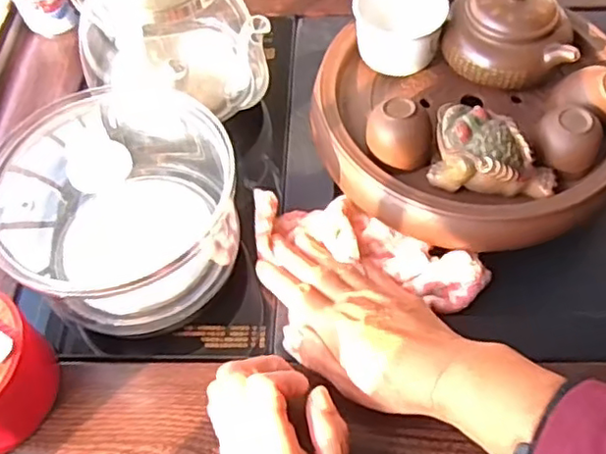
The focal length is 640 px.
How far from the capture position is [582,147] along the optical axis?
1.458 feet

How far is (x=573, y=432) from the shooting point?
0.309 meters

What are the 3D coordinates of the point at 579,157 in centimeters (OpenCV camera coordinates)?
(19.6, -4.9, 44.7)

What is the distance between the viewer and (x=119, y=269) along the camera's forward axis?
19.41 inches

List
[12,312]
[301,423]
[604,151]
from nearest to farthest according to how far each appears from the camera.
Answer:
[301,423]
[12,312]
[604,151]

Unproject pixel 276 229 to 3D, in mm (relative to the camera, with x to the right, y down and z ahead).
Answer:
(-20, 2, 494)

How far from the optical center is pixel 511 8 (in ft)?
1.565

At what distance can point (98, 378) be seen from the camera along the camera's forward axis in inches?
17.87

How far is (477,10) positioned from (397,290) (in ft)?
0.737

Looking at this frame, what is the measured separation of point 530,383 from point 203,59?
1.283 feet

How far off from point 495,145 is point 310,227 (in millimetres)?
153

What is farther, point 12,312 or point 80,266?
point 80,266

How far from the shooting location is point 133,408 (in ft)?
1.444

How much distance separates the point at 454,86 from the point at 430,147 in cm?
8.1

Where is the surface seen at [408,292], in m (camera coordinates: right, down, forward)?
(0.075, 0.047, 0.456)

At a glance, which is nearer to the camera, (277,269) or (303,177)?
(277,269)

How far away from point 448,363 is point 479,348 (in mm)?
22

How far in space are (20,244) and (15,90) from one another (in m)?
0.189

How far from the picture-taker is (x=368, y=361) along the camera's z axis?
393 millimetres

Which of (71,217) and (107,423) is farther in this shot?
(71,217)

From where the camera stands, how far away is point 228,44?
0.582 meters

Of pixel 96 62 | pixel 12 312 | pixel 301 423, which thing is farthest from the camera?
pixel 96 62

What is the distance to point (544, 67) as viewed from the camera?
1.571ft
